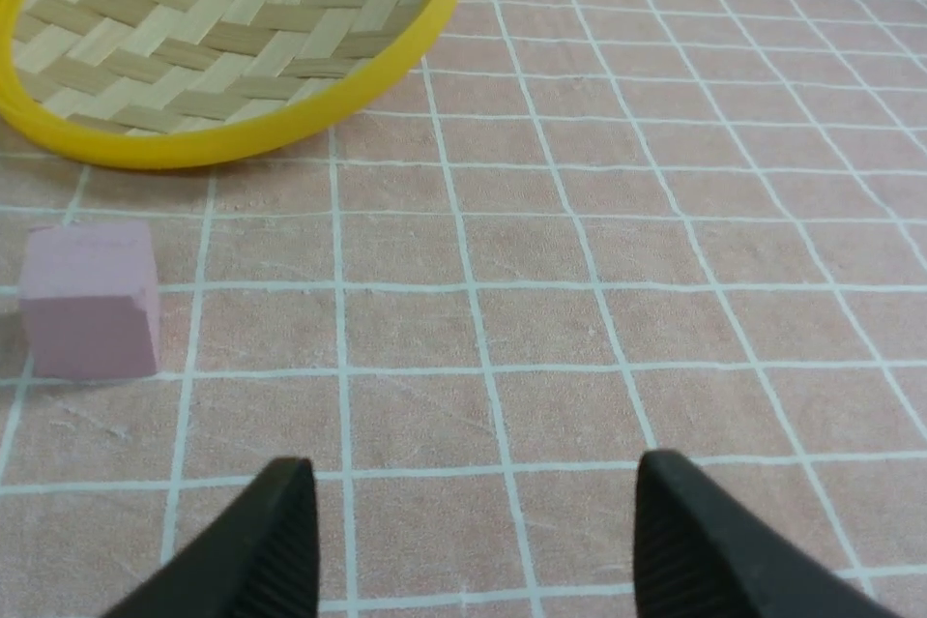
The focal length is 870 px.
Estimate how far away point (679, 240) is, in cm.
35.4
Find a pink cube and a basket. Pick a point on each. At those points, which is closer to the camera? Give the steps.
Pink cube: pixel (92, 270), depth ≈ 25.7 cm
Basket: pixel (173, 47), depth ≈ 39.7 cm
Depths: 25.7 < 39.7
Closer: pink cube
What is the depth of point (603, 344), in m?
0.31
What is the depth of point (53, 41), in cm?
39.8
